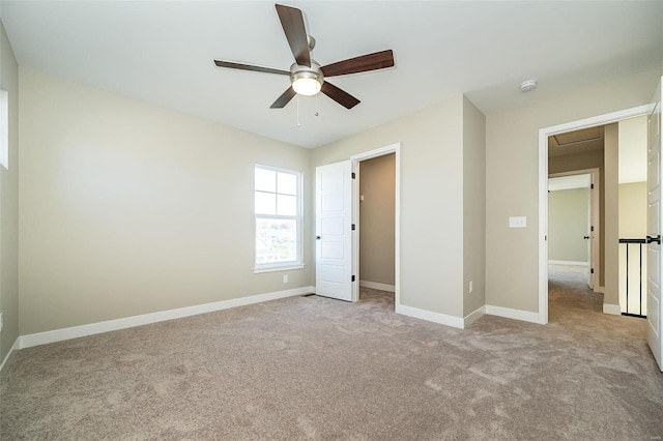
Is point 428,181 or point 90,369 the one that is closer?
point 90,369

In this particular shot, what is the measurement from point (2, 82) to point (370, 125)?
3.54m

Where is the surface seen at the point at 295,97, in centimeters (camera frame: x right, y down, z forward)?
(-39, -135, 321)

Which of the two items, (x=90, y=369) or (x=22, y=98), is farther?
(x=22, y=98)

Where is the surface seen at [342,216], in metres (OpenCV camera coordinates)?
(0.17, -0.06, 4.44)

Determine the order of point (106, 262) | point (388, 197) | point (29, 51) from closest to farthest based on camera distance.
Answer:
point (29, 51) < point (106, 262) < point (388, 197)

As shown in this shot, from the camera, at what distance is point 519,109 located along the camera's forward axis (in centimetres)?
344

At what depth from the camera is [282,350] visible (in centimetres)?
251

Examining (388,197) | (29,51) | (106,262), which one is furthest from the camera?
(388,197)

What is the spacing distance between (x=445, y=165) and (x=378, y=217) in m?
2.23

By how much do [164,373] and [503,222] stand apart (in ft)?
12.4

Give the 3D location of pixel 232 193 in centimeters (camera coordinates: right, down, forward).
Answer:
(-137, -38, 404)

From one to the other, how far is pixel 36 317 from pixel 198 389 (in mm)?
1959

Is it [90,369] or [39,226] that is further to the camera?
[39,226]

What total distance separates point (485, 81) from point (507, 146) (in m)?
1.06

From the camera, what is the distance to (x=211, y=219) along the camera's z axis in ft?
12.5

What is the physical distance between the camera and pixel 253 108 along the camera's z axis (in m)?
3.42

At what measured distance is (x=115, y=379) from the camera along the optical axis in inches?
79.3

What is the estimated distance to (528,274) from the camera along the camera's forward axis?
3.35 m

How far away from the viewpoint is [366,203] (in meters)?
5.56

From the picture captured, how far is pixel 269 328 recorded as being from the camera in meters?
3.07

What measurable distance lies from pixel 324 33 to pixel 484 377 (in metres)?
2.70

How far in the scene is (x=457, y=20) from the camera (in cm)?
202
